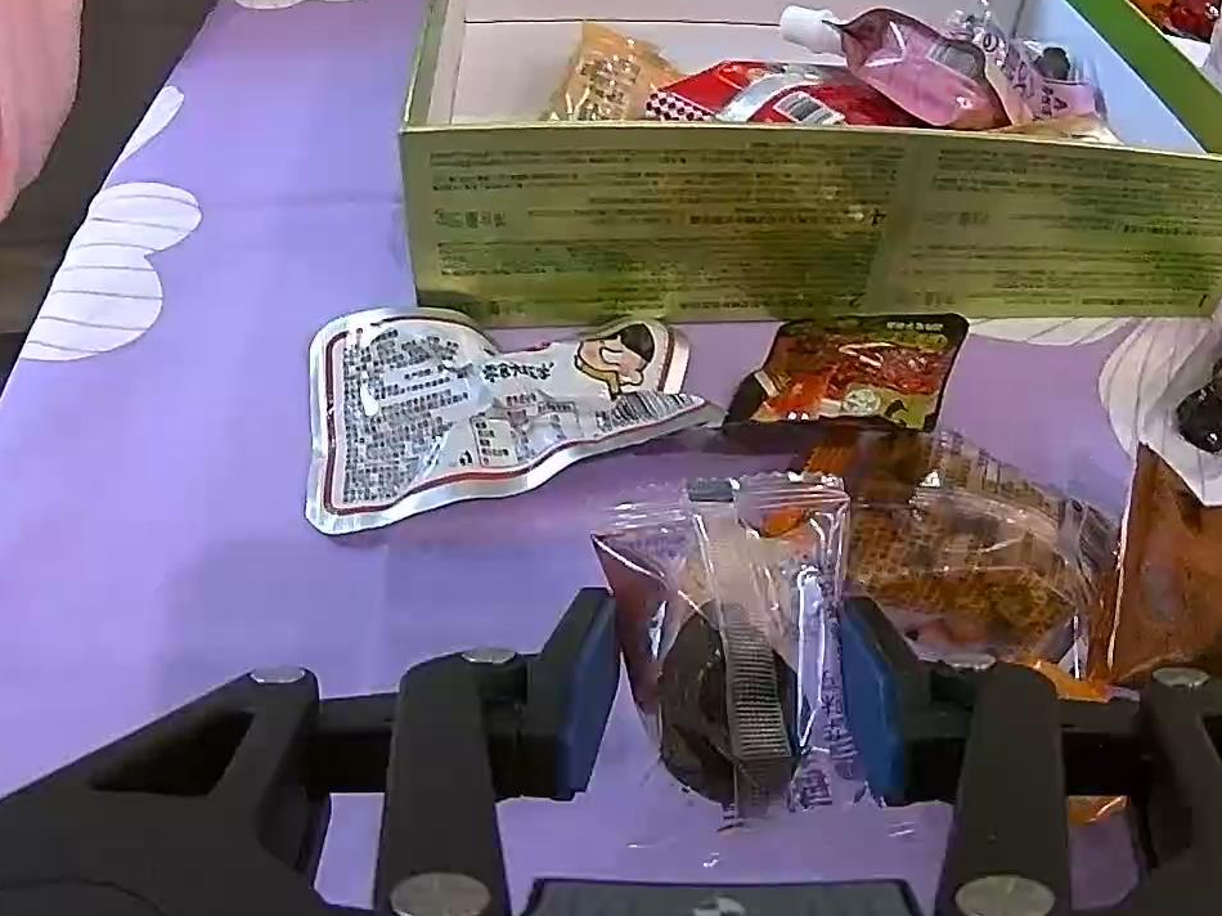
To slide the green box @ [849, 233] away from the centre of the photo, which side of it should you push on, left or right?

Left.

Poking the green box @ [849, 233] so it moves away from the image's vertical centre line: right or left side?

Left.

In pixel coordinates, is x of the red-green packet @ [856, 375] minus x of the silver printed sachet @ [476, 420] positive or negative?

Positive.

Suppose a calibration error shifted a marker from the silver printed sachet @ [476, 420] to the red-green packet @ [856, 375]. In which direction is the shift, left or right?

Right.

